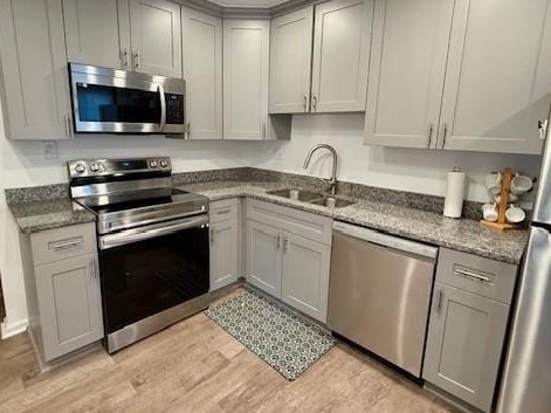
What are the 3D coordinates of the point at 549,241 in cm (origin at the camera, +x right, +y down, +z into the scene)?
(100, 12, 116)

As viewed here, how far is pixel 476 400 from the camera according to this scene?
1.67m

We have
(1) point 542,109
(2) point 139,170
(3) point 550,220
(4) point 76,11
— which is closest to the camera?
(3) point 550,220

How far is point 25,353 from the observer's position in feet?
6.60

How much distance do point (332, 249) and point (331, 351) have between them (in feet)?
2.28

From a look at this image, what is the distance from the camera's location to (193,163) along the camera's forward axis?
9.71 ft

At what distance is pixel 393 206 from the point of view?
2319mm

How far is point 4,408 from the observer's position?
164 centimetres

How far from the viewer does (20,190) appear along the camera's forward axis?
2016mm

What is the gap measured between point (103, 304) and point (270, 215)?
4.29 ft

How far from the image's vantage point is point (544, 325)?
3.95 feet

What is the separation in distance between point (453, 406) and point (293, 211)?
1455 millimetres

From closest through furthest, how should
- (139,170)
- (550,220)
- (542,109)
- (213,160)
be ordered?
(550,220) < (542,109) < (139,170) < (213,160)

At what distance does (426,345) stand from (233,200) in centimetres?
169

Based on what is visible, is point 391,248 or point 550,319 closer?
point 550,319

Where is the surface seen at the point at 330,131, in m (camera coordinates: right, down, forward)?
(0.49, -0.68, 2.70)

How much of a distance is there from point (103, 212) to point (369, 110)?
188cm

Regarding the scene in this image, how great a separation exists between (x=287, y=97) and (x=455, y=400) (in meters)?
2.35

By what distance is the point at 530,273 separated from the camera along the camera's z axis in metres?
1.21

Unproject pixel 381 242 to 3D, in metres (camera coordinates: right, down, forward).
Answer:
(0.62, 0.21, 1.84)

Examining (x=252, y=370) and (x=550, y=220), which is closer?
(x=550, y=220)

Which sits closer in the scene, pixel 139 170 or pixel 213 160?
pixel 139 170

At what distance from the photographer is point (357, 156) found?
8.36 ft
